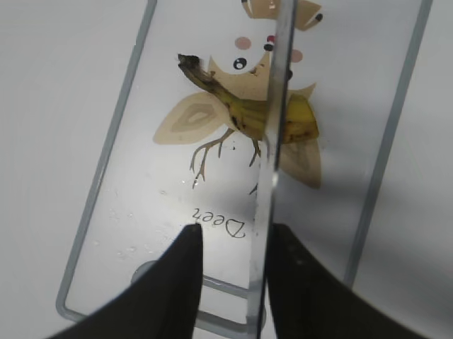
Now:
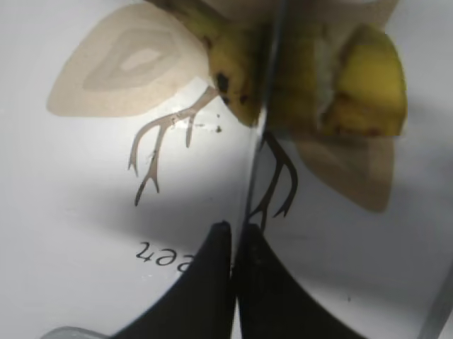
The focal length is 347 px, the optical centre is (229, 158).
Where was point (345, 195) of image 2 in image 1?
[298, 180]
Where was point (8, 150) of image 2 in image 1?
[132, 162]
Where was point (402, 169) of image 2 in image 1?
[325, 166]
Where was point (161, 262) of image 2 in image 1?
[205, 219]
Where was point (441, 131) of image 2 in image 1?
[342, 146]
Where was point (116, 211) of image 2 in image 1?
[183, 192]
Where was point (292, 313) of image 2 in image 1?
on the gripper
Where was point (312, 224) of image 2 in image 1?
[283, 196]
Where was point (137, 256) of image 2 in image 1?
[193, 216]
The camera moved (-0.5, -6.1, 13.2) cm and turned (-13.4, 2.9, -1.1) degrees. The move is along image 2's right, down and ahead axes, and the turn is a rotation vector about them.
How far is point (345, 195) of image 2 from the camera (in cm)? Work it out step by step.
Same point in image 1: (298, 180)
Lens distortion: small
Corrected for the turn = (298, 180) rotated by (13.4, -2.9, 1.1) degrees = (281, 100)
Disparity in y = 100 - 195 = -95 px
Pixels from centre = 100 - 158 = -58 px
Depth = (focal length * move down - pixels from centre * move ahead) / disparity = (347 * (-6.1) - (-58) * 13.2) / (-95) = (-2116.7 - (-765.6)) / (-95) = -1351.1 / (-95) = 14.2 cm
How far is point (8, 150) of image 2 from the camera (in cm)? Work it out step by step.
Same point in image 1: (132, 162)
Lens distortion: small
Corrected for the turn = (132, 162) rotated by (13.4, -2.9, 1.1) degrees = (111, 77)
Disparity in x = 111 - 8 = 103 px
Pixels from centre = 111 - 229 = -118 px
Depth = (focal length * move right - pixels from centre * move ahead) / disparity = (347 * (-0.5) - (-118) * 13.2) / 103 = (-173.5 - (-1557.6)) / 103 = 1384.1 / 103 = 13.4 cm
